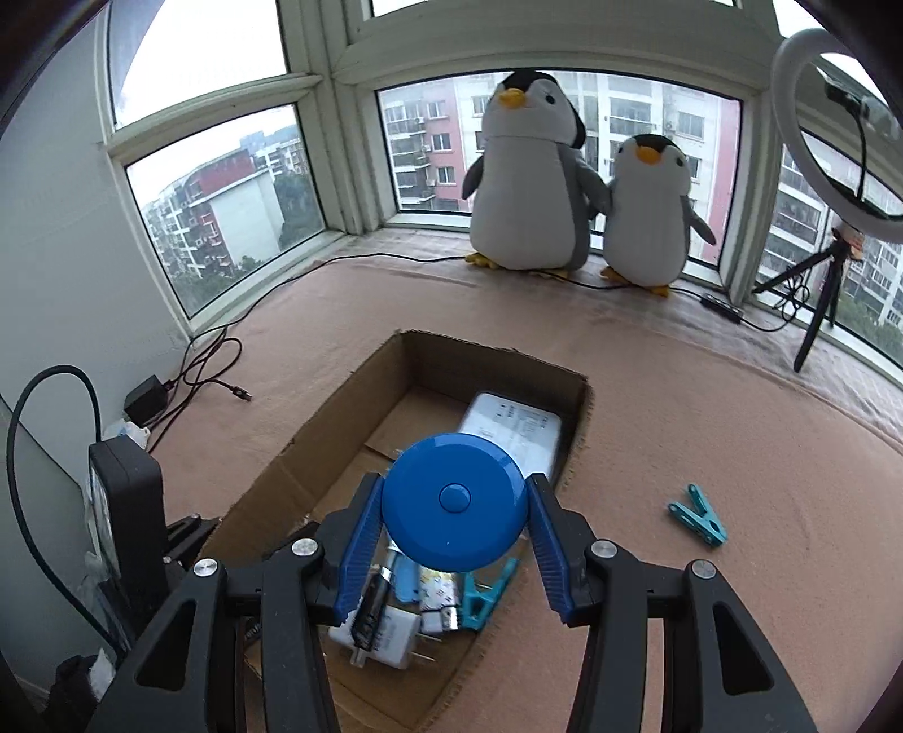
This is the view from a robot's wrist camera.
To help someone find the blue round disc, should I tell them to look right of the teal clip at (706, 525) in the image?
no
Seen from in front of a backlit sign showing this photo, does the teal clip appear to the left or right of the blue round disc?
right
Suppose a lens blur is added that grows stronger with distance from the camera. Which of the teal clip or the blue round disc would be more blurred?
the teal clip
